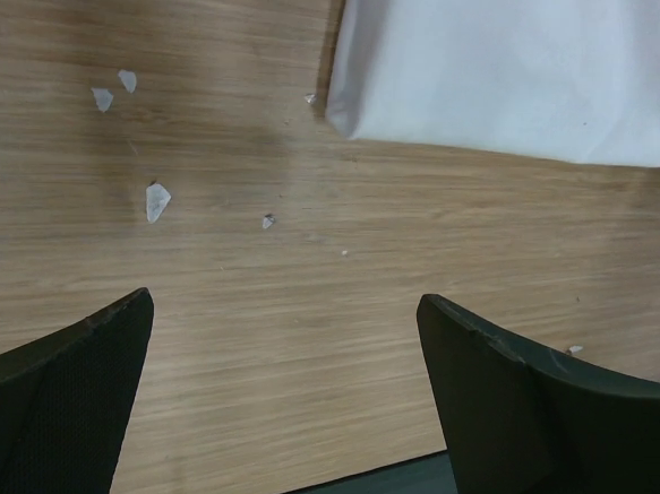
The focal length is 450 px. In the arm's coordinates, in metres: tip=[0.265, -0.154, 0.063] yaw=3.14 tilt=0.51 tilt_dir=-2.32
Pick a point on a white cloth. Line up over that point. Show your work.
White cloth: at (530, 63)
Going straight down, the gripper lands at: (246, 234)
Gap right in the picture ≈ 0.107 m
Gap up in the picture ≈ 0.068 m
Picture right, in the arm's axes = (cos(yaw), sin(yaw)) = (cos(3.14), sin(3.14)) = (-1.000, 0.002)
Picture up, in the arm's axes = (-sin(yaw), cos(yaw)) = (-0.002, -1.000)
Move = gap right × picture right + gap up × picture up = 0.107 × (-1.000, 0.002) + 0.068 × (-0.002, -1.000) = (-0.107, -0.068) m
New position = tip + move = (0.265, -0.154) + (-0.107, -0.068) = (0.158, -0.222) m
Distance to move = √((-0.107)² + (-0.068)²) = 0.127 m
Lined up to begin with (within 0.02 m)? 0.127 ≥ 0.02, so no
